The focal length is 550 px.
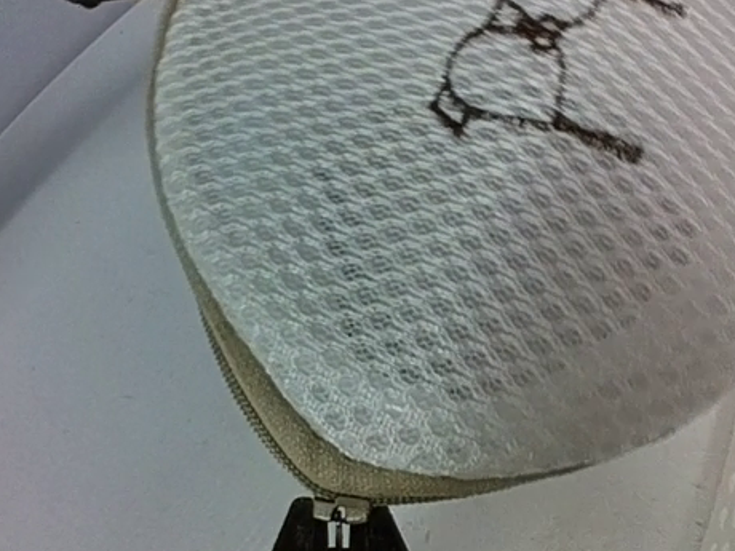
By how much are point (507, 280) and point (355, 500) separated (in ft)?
0.134

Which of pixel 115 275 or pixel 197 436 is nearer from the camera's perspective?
pixel 197 436

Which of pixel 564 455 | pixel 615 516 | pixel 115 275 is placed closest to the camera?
pixel 564 455

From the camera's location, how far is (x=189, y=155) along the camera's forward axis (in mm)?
97

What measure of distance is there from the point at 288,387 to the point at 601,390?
4.8 centimetres

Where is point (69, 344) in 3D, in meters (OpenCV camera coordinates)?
(-0.188, 0.046, 0.312)

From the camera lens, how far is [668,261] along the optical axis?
0.260 feet

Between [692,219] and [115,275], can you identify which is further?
[115,275]

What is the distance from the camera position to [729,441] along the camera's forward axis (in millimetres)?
204

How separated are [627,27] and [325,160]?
0.064 metres

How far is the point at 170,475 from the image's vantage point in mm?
258

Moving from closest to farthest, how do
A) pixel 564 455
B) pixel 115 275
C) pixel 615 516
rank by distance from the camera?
pixel 564 455 < pixel 615 516 < pixel 115 275

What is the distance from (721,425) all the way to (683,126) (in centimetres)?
18.8

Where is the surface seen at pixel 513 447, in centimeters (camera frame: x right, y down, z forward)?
(2.1, 2.5, 7.5)

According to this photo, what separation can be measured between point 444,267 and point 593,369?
0.092ft

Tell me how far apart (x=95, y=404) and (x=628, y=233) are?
29.8 centimetres

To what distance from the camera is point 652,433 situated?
73 millimetres

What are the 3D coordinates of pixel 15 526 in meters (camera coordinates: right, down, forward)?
(-0.207, 0.154, 0.259)

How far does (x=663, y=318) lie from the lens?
7.7cm

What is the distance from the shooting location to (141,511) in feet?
0.824

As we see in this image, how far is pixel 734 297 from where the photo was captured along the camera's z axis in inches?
2.97

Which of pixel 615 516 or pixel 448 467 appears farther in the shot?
pixel 615 516

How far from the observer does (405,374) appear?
0.266 ft
